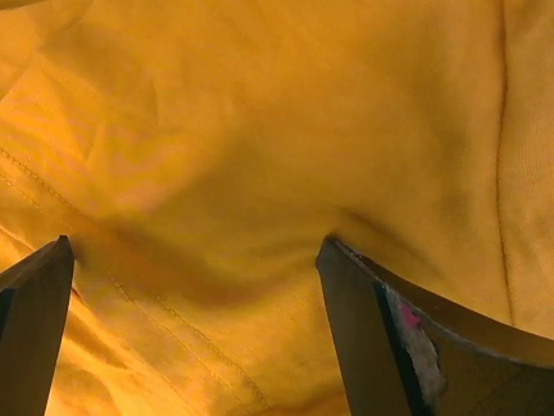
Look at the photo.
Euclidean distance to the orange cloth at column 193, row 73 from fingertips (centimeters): 5.2
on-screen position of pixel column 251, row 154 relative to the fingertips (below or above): above
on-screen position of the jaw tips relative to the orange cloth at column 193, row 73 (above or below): below
